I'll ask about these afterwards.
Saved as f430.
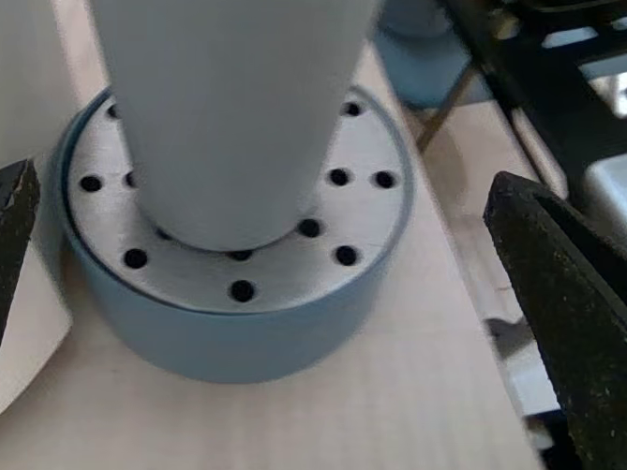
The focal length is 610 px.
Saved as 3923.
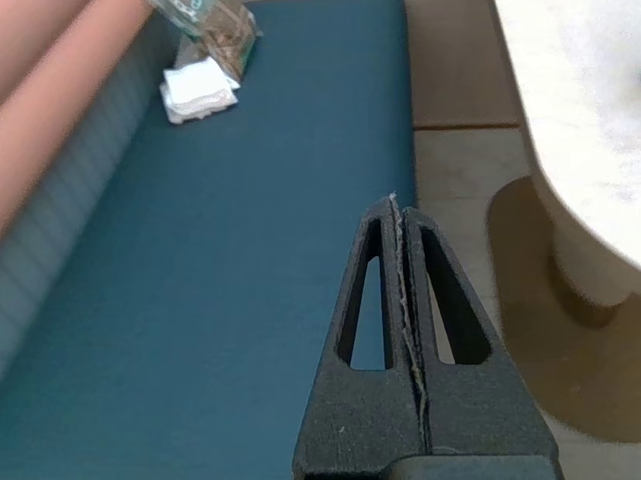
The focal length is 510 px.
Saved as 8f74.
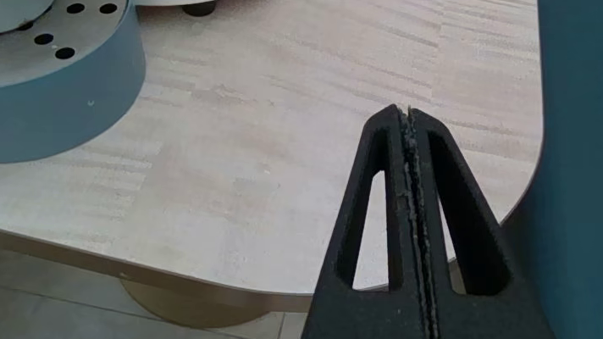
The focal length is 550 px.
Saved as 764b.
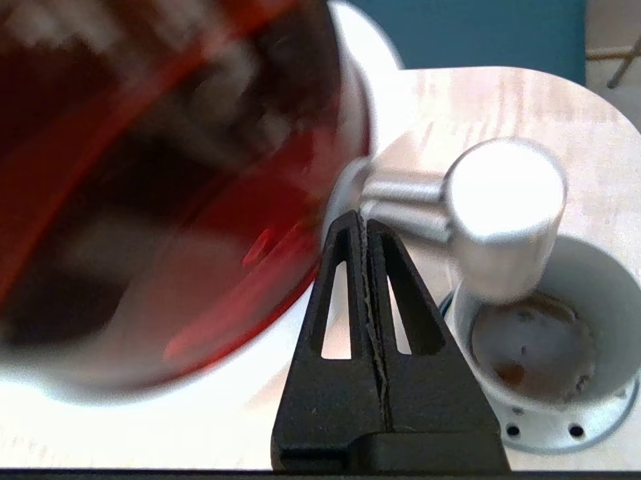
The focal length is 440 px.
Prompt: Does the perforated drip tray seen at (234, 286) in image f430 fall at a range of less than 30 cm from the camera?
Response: yes

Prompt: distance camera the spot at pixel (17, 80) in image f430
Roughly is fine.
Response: It's 15 cm away.

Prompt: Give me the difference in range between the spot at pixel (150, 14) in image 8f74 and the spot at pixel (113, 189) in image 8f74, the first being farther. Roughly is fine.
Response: The gap is 7 cm.

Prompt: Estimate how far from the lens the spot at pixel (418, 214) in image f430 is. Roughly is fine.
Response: Somewhere near 27 cm.

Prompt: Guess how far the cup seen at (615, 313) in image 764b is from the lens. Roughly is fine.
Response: Depth: 20 cm.

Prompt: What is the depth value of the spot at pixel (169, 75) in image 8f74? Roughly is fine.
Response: Estimated at 29 cm.

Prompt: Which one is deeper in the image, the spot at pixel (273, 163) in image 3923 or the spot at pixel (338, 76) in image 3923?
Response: The spot at pixel (338, 76) in image 3923 is further.

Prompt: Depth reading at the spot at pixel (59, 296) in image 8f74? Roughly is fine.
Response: Its depth is about 106 cm.

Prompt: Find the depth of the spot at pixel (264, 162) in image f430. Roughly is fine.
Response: About 15 cm.

